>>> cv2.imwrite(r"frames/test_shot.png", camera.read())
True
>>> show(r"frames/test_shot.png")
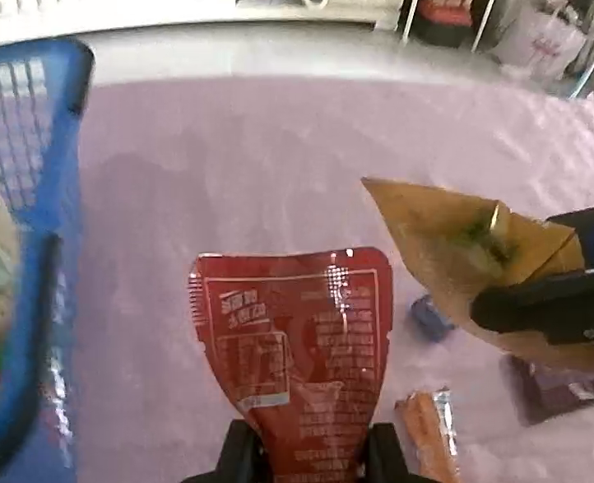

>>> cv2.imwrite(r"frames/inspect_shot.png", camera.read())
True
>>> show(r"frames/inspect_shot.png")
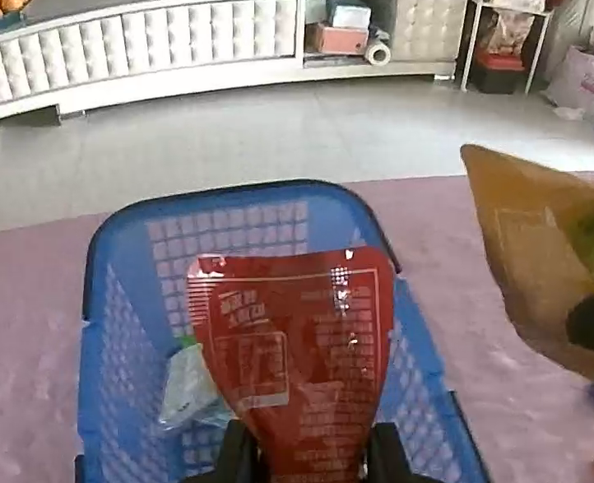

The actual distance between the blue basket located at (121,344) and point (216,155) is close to 44.2 inches.
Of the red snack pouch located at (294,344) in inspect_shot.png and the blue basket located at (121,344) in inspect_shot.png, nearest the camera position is the red snack pouch.
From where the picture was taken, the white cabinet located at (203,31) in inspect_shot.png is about 55.6 inches away.
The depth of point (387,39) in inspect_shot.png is 62.3 inches.
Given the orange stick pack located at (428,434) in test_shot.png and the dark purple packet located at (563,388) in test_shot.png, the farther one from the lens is the dark purple packet.
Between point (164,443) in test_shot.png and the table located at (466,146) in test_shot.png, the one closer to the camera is point (164,443) in test_shot.png.
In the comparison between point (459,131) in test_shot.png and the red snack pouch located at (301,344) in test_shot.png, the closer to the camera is the red snack pouch located at (301,344) in test_shot.png.
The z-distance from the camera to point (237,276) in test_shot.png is 4.7 inches.
